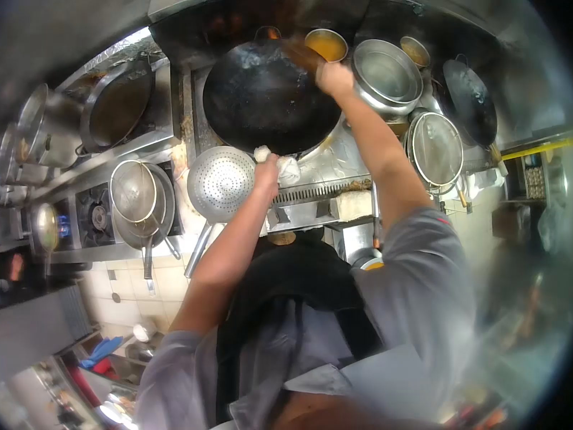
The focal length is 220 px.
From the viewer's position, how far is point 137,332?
4.092 feet

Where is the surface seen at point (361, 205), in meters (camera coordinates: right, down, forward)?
(0.267, -0.033, 0.748)

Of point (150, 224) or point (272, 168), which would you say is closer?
point (272, 168)

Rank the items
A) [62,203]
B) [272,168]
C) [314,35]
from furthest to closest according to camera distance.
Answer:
1. [62,203]
2. [314,35]
3. [272,168]

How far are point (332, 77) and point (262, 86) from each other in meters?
0.28

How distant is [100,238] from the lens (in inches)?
31.55

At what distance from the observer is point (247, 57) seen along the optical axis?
24.19 inches

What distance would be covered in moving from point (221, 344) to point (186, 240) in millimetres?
645

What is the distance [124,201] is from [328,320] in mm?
871

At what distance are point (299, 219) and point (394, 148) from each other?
428 millimetres

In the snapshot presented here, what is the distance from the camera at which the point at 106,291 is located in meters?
1.47

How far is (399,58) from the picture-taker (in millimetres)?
657

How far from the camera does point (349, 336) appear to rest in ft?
0.64

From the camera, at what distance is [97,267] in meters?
1.44

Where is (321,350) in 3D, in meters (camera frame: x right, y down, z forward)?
(0.039, 0.137, 0.192)

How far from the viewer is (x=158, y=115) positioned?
0.66 metres

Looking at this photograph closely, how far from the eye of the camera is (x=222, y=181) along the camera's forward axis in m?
0.75

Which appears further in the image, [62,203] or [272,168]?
[62,203]

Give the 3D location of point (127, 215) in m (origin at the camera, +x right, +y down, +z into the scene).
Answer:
(-0.632, 0.009, 0.716)

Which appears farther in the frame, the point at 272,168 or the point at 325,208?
the point at 325,208

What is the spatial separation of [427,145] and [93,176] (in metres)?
1.43

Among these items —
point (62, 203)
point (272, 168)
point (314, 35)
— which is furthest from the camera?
point (62, 203)

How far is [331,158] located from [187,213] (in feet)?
1.88
